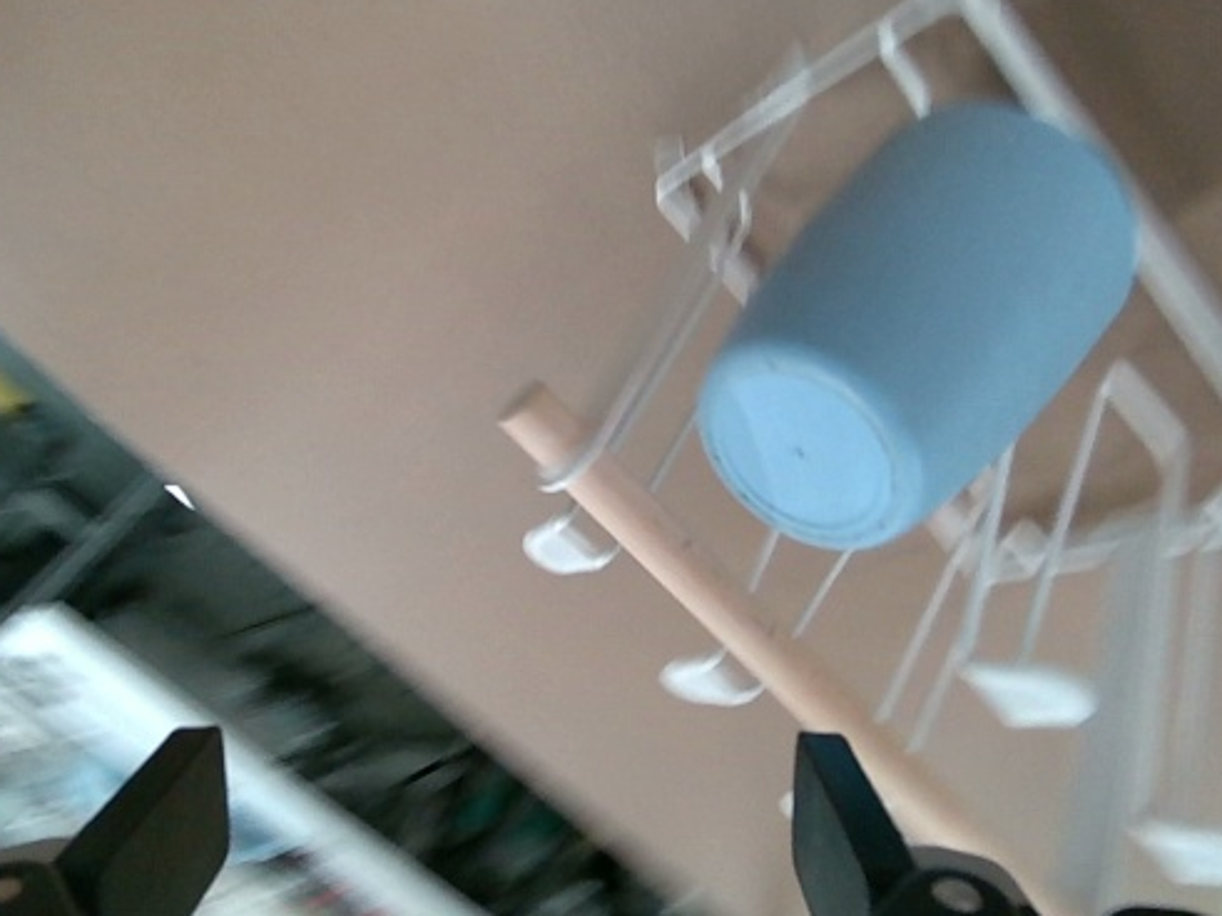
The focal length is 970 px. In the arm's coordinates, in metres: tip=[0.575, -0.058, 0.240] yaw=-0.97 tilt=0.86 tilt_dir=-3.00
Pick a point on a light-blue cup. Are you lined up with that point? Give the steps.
Light-blue cup: at (914, 324)
Where the gripper would land, going straight down: (882, 112)
Error right in the picture ≈ 0.035 m
Error up in the picture ≈ 0.040 m (measured in the arm's xy plane; from this camera angle, the point appears below the landing spot)
Picture right, in the arm's axes = (cos(yaw), sin(yaw)) = (cos(-0.97), sin(-0.97)) = (0.565, -0.825)
Picture up, in the arm's axes = (-sin(yaw), cos(yaw)) = (0.825, 0.565)
Move = error right · picture right + error up · picture up = 0.035 · (0.565, -0.825) + 0.040 · (0.825, 0.565) = (0.053, -0.006) m
Goal = tip + move = (0.575, -0.058) + (0.053, -0.006) = (0.628, -0.064) m
Length of the move = √(0.053² + (-0.006)²) = 0.053 m
Lined up (within 0.02 m)? 0.053 ≥ 0.02, so no
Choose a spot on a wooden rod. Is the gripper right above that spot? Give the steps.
Wooden rod: at (695, 581)
Where the gripper would land, going straight down: (882, 112)
Error right in the picture ≈ 0.008 m (measured in the arm's xy plane; from this camera angle, the point appears left of the landing spot)
Error up in the picture ≈ -0.027 m
Picture right, in the arm's axes = (cos(yaw), sin(yaw)) = (cos(-0.97), sin(-0.97)) = (0.565, -0.825)
Picture up, in the arm's axes = (-sin(yaw), cos(yaw)) = (0.825, 0.565)
Move = error right · picture right + error up · picture up = 0.008 · (0.565, -0.825) + (-0.027) · (0.825, 0.565) = (-0.018, -0.022) m
Goal = tip + move = (0.575, -0.058) + (-0.018, -0.022) = (0.557, -0.080) m
Length of the move = √((-0.018)² + (-0.022)²) = 0.028 m
Lined up (within 0.02 m)? 0.028 ≥ 0.02, so no
